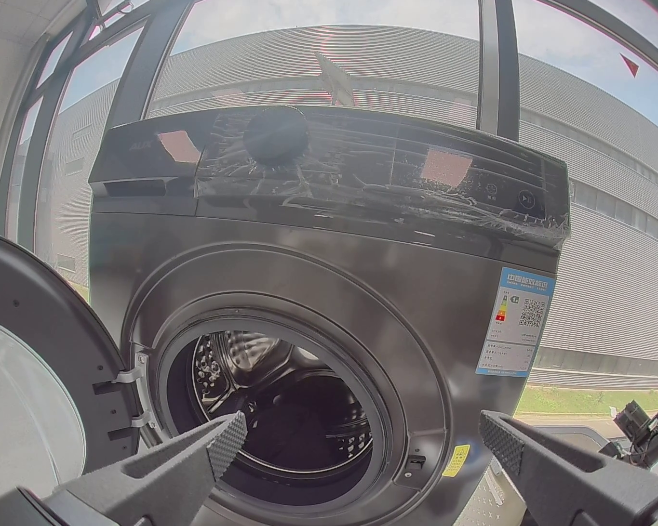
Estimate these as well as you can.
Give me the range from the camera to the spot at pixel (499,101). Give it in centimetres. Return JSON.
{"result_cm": 55.3}

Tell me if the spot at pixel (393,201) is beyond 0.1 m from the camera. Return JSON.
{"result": true}

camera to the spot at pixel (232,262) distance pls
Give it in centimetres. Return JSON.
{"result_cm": 25.2}

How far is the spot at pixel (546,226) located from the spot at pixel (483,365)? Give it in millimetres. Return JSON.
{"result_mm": 152}

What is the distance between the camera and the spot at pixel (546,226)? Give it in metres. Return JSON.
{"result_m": 0.182}

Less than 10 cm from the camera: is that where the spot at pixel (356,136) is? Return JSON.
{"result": false}

